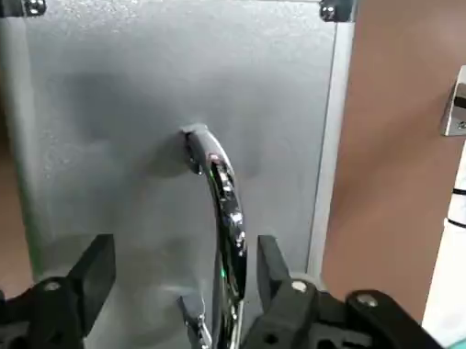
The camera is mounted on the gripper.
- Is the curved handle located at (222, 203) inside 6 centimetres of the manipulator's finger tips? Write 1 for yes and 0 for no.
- 1
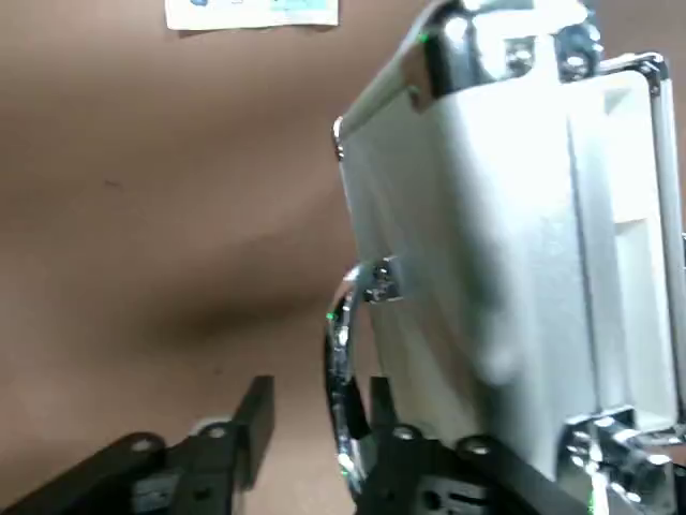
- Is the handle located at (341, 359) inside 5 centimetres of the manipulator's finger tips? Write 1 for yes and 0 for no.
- 1
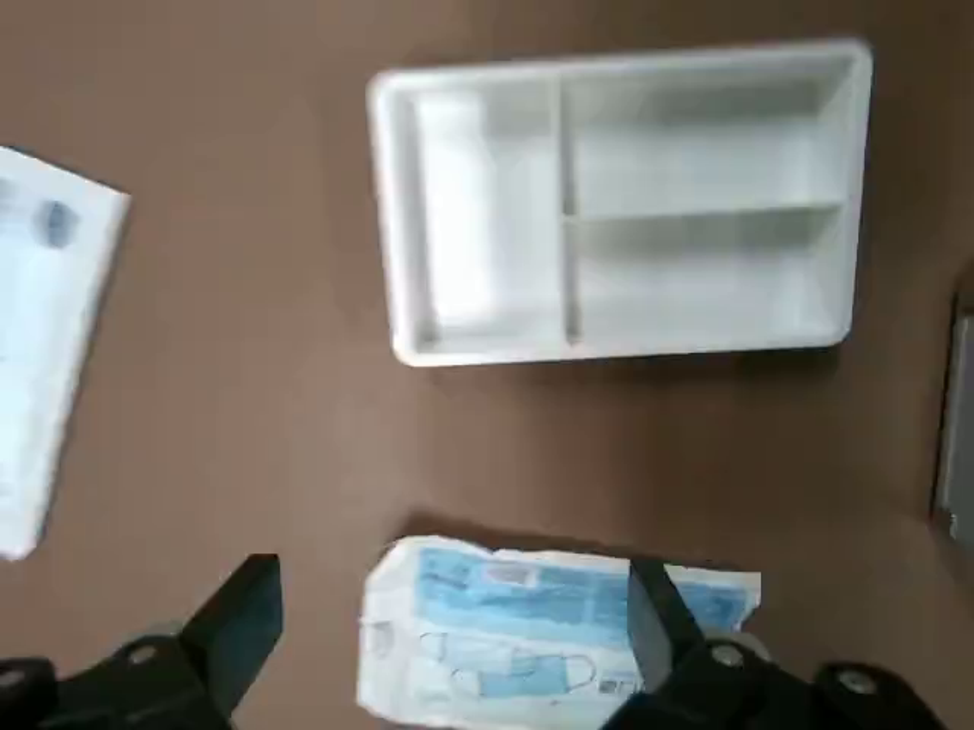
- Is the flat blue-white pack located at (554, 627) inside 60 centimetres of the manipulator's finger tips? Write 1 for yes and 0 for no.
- 1
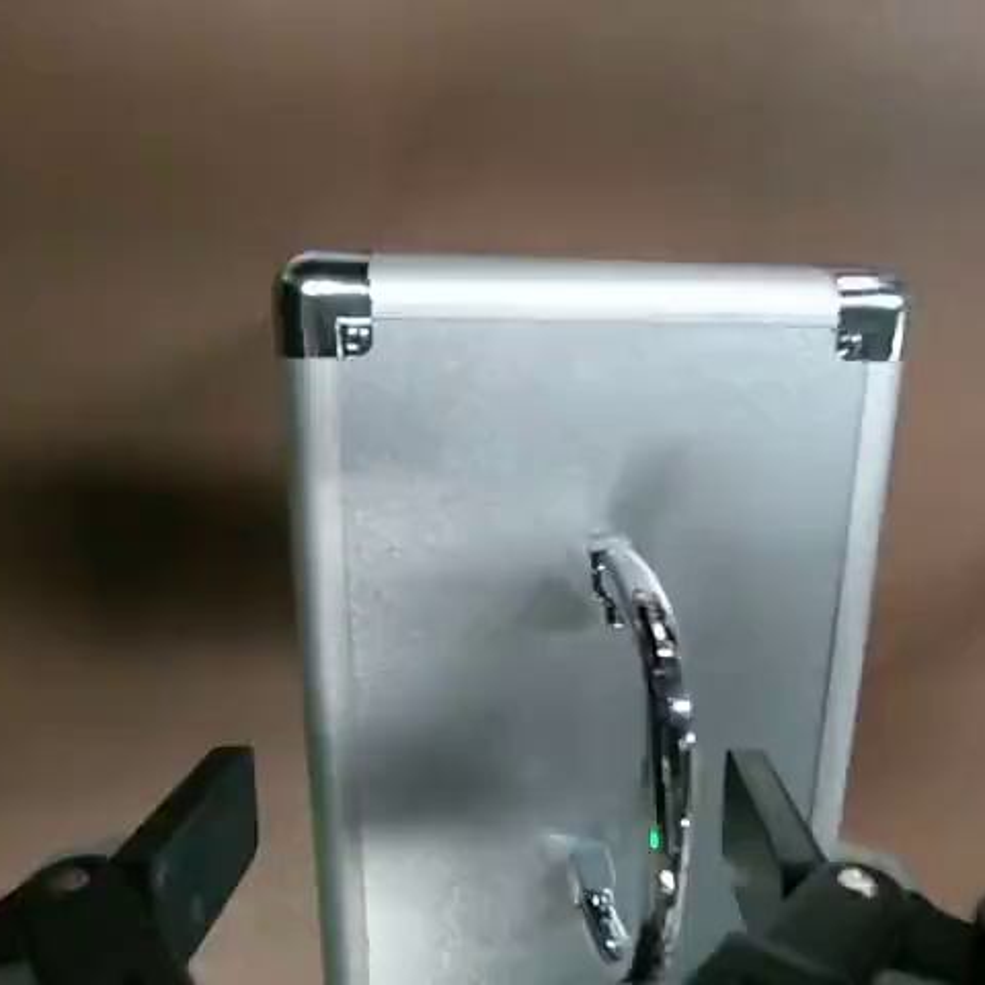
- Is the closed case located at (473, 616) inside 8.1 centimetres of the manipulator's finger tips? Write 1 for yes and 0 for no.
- 1
